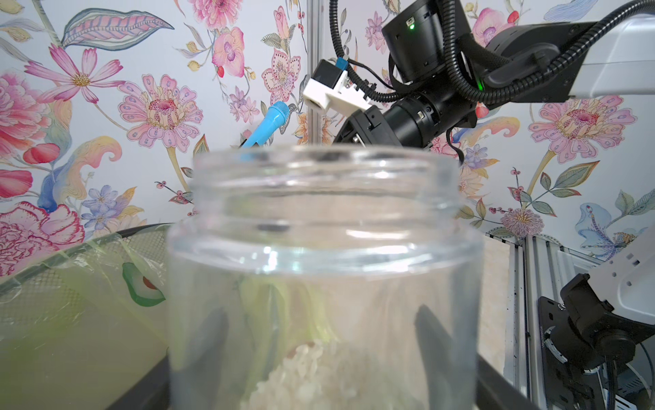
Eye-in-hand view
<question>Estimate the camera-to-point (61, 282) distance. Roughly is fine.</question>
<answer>Approx. 20 cm.</answer>
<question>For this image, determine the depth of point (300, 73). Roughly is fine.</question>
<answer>Approx. 76 cm.</answer>
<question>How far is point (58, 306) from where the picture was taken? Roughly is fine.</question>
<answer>Approx. 20 cm.</answer>
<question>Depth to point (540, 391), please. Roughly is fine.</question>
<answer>Approx. 37 cm.</answer>
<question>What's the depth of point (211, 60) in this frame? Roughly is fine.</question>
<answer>Approx. 51 cm.</answer>
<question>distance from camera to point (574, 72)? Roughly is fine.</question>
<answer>Approx. 20 cm.</answer>
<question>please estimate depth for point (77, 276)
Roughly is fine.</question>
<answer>Approx. 21 cm.</answer>
